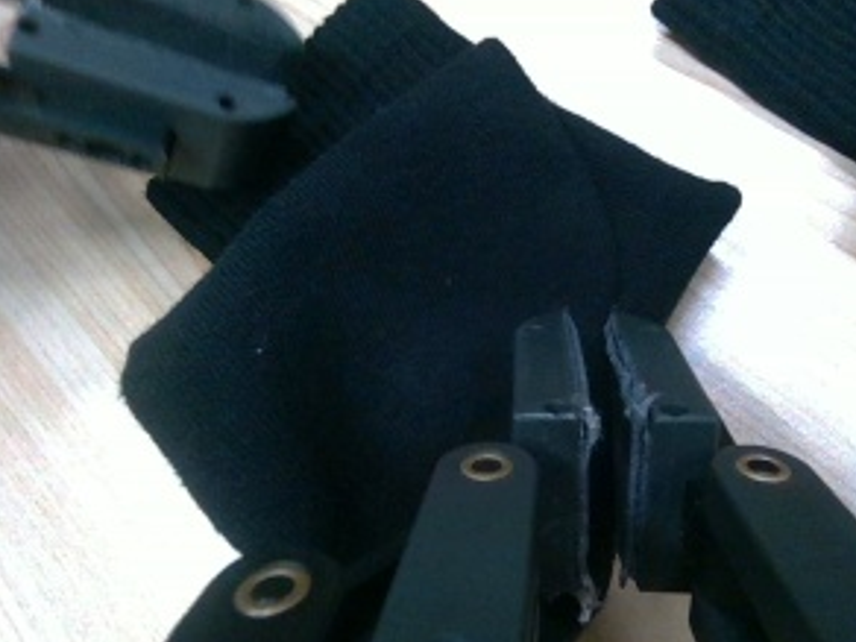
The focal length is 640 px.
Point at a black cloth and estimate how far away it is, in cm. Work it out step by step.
Pixel: (452, 215)
Edge pixels: (177, 467), (560, 108)
Span in the image = √((560 − 177)² + (467 − 108)²) = 525 px
Real span ≈ 8.4 cm
Distance = focal length × real span ÷ span in the image = 640 × 8.4 ÷ 525 = 10.2 cm
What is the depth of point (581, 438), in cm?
7.7
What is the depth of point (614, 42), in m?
0.141
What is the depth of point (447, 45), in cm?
14.0
